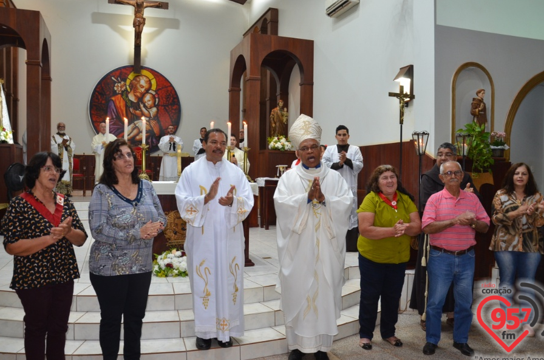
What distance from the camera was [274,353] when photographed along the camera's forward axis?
3821 mm

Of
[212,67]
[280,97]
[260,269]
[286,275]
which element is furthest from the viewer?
[212,67]

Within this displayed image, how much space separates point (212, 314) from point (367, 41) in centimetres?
572

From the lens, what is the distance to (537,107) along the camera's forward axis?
7.69 metres

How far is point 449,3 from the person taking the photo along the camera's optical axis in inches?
249

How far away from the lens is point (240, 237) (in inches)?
149

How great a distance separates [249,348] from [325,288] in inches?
32.4

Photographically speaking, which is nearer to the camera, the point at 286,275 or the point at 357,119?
the point at 286,275

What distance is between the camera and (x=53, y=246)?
9.27 feet

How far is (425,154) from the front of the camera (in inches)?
248

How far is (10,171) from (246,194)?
4673 millimetres

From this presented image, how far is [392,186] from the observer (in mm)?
3704

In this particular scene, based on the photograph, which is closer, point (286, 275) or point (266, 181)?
point (286, 275)

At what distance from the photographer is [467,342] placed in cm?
393

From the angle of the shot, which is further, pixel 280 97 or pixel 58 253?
pixel 280 97

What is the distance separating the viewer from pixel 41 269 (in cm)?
275

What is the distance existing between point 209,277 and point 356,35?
231 inches

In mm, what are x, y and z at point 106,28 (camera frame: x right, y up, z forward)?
(-4608, 4219, 12818)

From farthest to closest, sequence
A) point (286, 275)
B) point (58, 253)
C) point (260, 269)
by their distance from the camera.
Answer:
point (260, 269) > point (286, 275) > point (58, 253)

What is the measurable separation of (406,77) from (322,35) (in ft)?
10.6

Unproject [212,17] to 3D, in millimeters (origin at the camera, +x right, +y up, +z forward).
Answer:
(-1764, 4824, 13704)

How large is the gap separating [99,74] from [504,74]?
10.3 m

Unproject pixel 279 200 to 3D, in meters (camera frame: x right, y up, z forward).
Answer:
(0.06, -0.16, 3.57)
